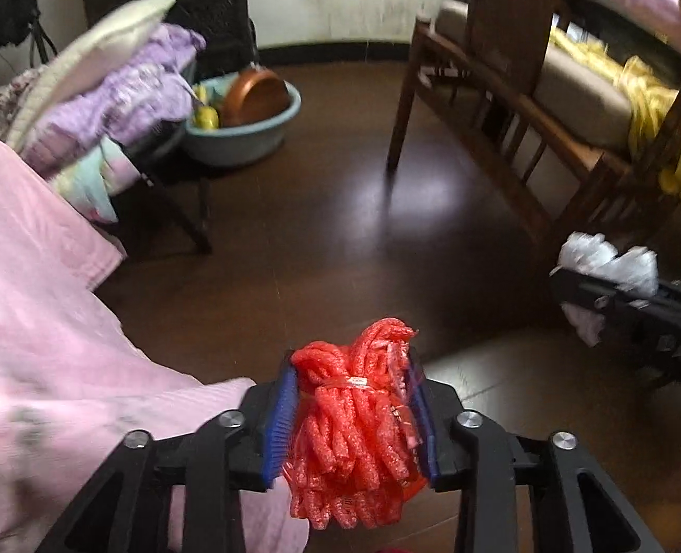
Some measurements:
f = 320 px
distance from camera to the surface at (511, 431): 49 centimetres
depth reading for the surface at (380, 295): 64 centimetres
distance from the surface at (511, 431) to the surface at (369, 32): 161 centimetres
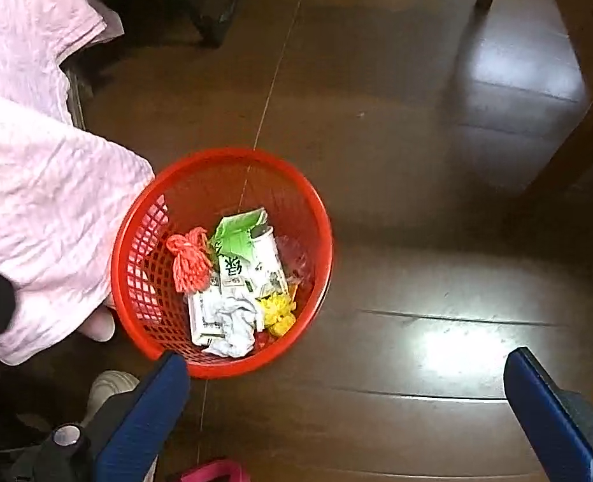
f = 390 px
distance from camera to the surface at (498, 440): 39 centimetres
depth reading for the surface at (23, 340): 23 centimetres
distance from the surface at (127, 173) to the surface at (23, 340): 19 centimetres
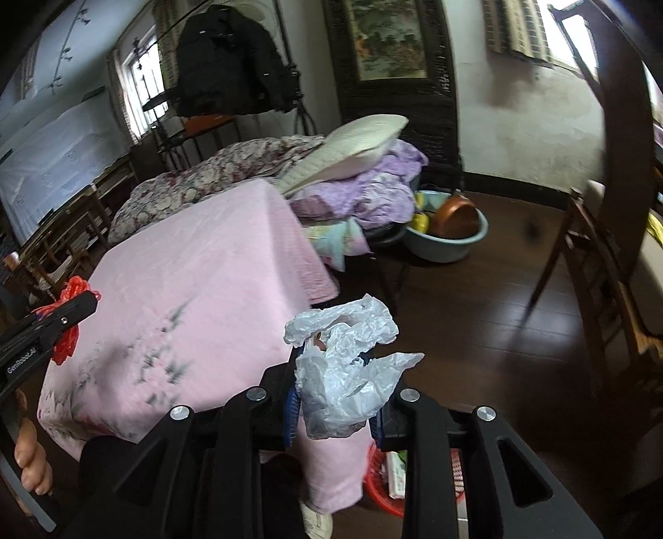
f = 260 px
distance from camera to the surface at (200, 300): 25 centimetres
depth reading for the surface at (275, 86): 93 centimetres
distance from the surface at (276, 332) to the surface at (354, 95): 126 centimetres
